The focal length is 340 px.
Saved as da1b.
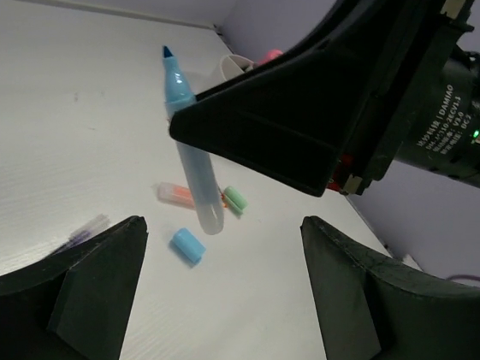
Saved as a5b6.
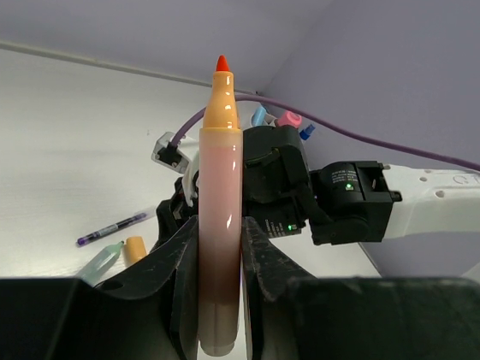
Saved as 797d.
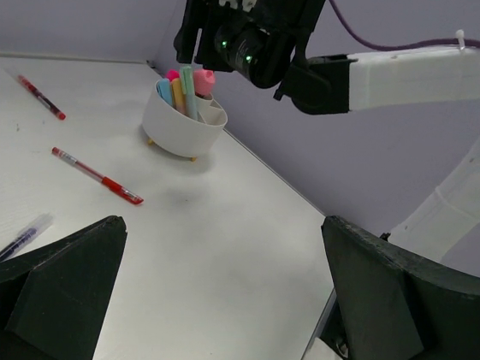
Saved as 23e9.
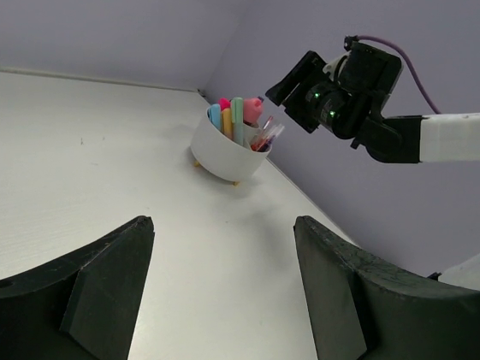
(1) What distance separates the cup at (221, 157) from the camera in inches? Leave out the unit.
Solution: 24.4
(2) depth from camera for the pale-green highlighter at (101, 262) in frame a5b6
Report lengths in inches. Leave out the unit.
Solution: 16.7
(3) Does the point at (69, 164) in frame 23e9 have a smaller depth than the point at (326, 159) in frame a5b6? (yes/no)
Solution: Yes.
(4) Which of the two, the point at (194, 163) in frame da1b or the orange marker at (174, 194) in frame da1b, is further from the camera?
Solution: orange marker at (174, 194) in frame da1b
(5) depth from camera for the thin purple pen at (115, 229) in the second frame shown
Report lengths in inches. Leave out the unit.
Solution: 18.6
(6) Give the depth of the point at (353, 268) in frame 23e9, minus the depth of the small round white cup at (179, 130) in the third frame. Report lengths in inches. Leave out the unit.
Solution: -19.8
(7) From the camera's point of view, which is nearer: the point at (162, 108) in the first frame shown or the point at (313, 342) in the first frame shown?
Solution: point at (313, 342) in the first frame shown
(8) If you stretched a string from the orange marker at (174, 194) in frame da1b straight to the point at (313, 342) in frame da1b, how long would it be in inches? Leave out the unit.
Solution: 10.7
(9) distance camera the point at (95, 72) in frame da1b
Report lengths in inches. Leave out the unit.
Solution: 19.6
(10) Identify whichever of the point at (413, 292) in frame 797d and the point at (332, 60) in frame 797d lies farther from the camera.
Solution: point at (332, 60) in frame 797d
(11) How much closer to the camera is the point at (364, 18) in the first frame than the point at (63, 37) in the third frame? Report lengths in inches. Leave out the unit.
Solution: 22.6
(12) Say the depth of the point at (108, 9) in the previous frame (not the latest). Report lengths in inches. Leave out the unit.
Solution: 29.3
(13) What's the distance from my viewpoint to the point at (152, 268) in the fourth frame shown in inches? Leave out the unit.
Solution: 16.3
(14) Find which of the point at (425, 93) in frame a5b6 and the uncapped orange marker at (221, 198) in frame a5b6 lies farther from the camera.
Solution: point at (425, 93) in frame a5b6
